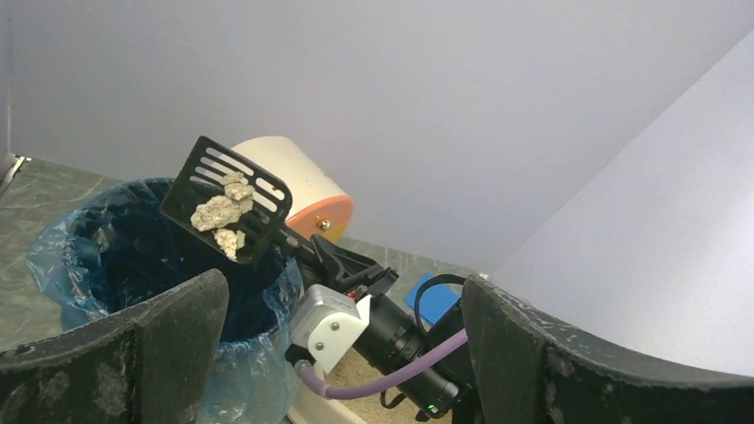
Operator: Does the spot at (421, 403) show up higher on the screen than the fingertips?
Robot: No.
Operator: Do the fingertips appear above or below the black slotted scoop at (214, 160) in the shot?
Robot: Below.
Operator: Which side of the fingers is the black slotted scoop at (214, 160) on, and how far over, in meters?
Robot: Left by 0.143 m.
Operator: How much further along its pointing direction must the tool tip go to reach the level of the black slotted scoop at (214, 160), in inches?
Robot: Approximately 9.2 in.
